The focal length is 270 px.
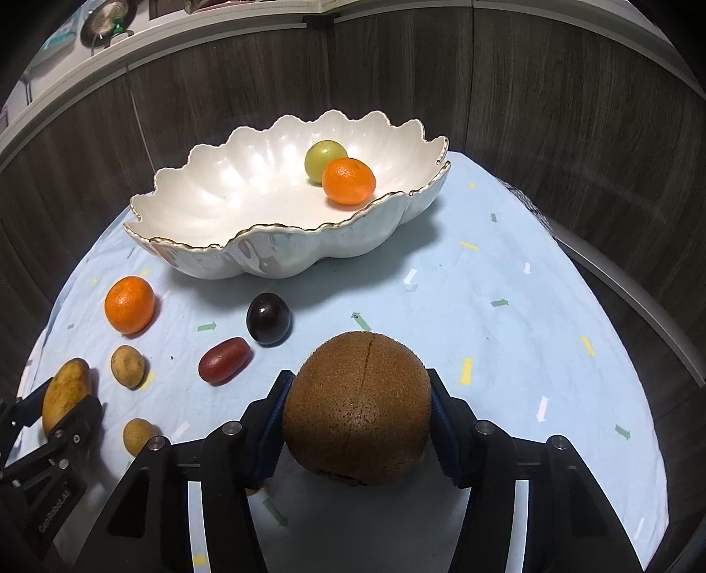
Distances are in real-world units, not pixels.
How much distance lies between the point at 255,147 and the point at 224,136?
27.2 cm

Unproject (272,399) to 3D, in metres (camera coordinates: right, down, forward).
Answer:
(-0.030, 0.034, 0.090)

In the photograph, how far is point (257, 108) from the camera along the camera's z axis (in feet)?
1.472

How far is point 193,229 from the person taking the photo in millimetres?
220

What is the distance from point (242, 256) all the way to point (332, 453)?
99 millimetres

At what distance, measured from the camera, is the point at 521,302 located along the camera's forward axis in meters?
0.160

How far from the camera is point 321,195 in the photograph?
0.253 m

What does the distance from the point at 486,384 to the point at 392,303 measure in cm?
7.4

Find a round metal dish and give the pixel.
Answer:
(105,22)

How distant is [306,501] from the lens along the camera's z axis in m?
0.095

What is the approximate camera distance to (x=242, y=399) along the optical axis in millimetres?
129

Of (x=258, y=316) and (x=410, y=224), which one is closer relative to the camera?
(x=258, y=316)

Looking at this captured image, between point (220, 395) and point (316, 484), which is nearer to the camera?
point (316, 484)

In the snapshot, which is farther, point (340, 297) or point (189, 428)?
point (340, 297)

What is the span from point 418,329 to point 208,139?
0.569 meters

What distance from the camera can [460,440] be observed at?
0.068 meters

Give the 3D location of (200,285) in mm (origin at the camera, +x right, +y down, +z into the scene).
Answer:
(-124, -15, 188)

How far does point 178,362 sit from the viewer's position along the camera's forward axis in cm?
14.4
